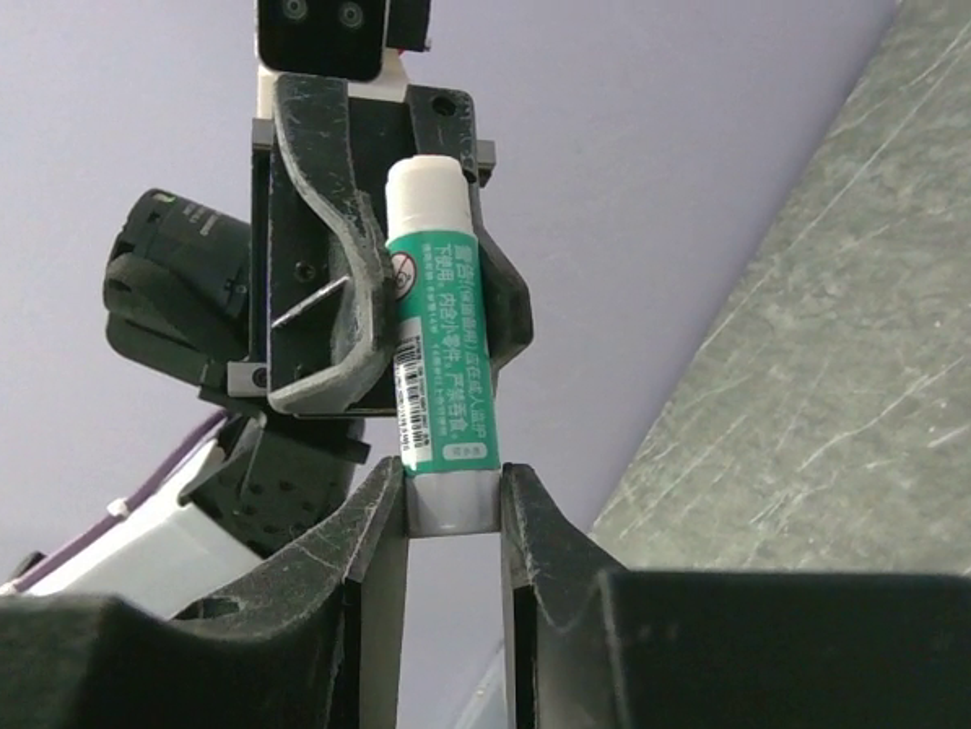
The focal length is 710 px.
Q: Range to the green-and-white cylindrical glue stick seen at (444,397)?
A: 13 centimeters
